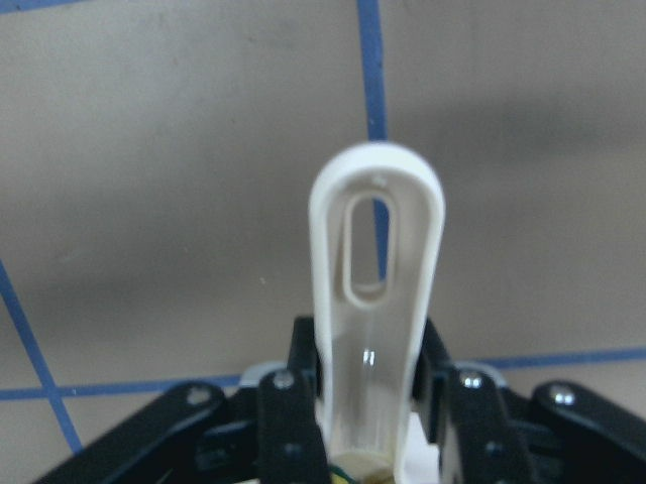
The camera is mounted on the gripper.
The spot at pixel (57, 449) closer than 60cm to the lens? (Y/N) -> Y
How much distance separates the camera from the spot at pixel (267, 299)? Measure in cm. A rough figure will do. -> 28cm
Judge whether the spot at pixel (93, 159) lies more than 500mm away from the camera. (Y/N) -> N
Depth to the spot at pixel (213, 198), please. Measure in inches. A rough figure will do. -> 10in
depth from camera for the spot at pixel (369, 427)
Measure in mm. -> 159mm
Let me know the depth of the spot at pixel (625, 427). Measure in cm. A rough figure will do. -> 9cm
